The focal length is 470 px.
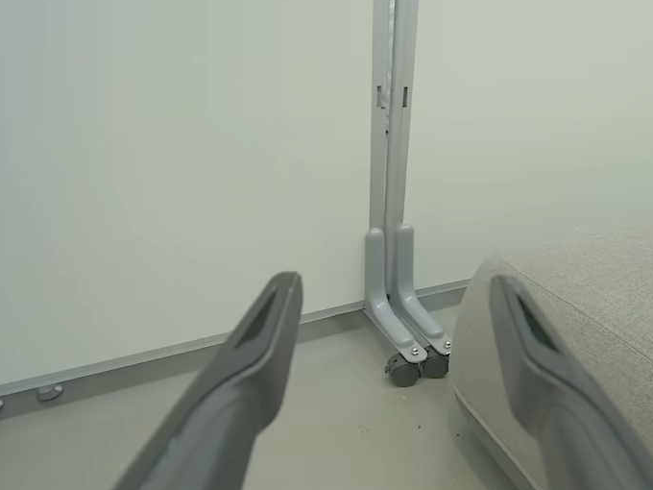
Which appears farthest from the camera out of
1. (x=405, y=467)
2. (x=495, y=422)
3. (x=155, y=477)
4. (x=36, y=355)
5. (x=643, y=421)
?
(x=36, y=355)

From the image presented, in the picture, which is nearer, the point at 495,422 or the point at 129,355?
the point at 495,422

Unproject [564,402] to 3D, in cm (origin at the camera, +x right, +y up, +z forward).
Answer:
(3.8, -2.5, 6.9)

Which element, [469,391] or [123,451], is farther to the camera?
[123,451]

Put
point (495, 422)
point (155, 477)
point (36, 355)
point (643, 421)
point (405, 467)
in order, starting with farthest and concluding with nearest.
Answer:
1. point (36, 355)
2. point (405, 467)
3. point (495, 422)
4. point (643, 421)
5. point (155, 477)

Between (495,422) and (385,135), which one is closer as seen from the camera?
(495,422)

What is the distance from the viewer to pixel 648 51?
1.001 metres

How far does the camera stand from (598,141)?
1044 millimetres

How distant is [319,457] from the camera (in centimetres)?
70.8

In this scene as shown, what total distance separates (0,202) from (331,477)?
59.9 cm

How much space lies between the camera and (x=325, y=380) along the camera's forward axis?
2.844 feet

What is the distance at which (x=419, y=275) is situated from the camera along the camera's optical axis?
997 millimetres

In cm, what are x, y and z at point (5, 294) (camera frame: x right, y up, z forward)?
(-46.4, -7.3, 72.3)

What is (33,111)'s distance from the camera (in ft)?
2.143

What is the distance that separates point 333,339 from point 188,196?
1.362 feet

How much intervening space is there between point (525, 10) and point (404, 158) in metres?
0.362

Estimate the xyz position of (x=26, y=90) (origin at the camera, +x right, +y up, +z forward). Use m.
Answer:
(-0.382, 0.197, 0.642)

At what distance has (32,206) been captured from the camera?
0.695 meters

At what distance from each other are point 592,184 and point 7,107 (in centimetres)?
115.3

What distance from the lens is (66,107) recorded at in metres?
0.665

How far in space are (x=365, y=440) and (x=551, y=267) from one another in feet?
1.326

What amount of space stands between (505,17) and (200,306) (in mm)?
764

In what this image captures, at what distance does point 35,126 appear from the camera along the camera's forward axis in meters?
0.660
